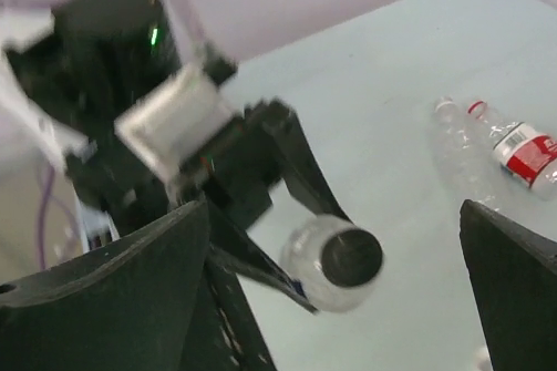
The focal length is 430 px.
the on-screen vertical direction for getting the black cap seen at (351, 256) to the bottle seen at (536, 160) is up
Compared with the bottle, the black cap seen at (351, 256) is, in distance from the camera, closer.
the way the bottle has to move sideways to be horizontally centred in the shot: left.
